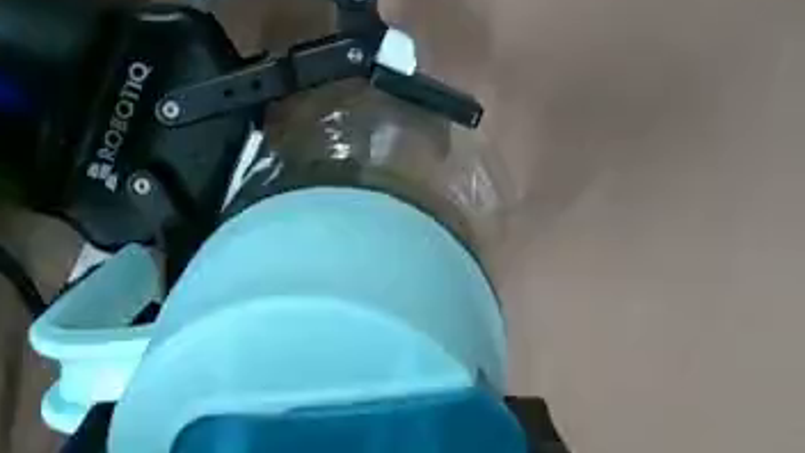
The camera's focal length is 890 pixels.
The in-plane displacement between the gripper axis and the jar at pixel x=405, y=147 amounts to 2 cm to the right and 3 cm up.
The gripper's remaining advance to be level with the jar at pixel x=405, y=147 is 10 cm.
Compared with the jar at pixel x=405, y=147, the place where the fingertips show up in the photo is lower.
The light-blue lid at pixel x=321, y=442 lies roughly 3 cm from the fingertips.
